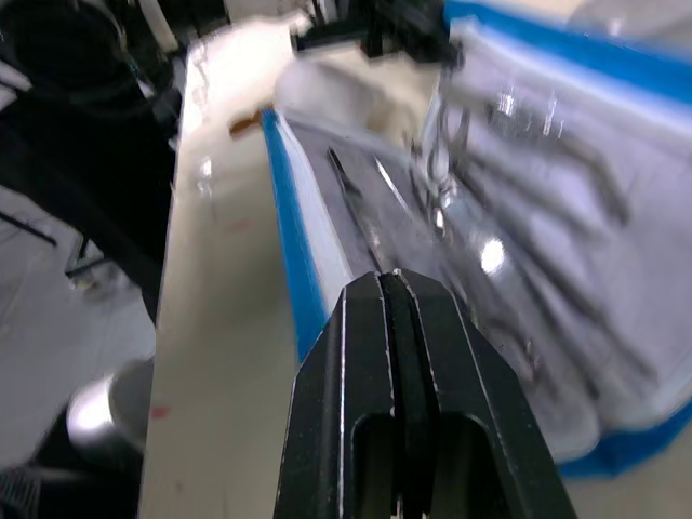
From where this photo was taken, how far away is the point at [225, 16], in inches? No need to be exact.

11 inches.

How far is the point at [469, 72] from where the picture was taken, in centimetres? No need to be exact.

17 centimetres.

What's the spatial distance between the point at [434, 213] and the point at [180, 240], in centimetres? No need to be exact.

17 centimetres.

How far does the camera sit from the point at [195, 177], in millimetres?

325 millimetres.

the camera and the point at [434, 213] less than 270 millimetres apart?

Yes.

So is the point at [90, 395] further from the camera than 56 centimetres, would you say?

No.

